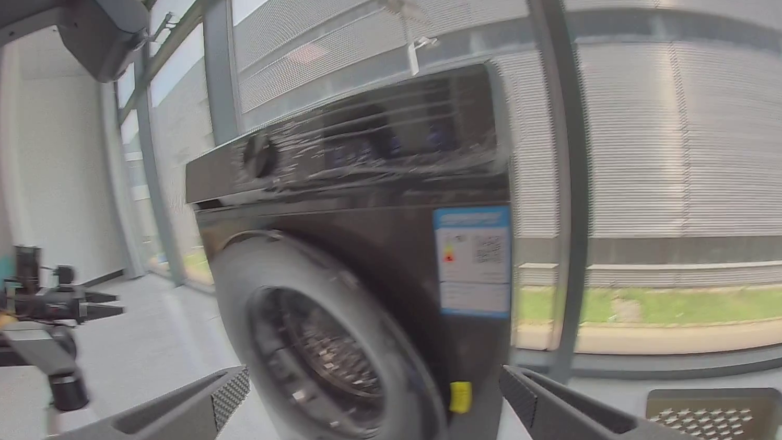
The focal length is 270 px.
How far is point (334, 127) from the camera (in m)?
0.276
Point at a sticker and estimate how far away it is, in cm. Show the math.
Position in the image: (473, 236)
Opposite edges: (437, 262), (511, 261)
Span in the image = √((511 − 437)² + (262 − 261)²) = 74 px
Actual span ≈ 6.8 cm
Distance from the camera = focal length × actual span / span in the image = 270 × 6.8 / 74 = 24.8 cm
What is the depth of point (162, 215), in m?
2.154
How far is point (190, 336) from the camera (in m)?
1.393
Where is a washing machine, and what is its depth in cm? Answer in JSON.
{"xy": [354, 222], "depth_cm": 29.4}
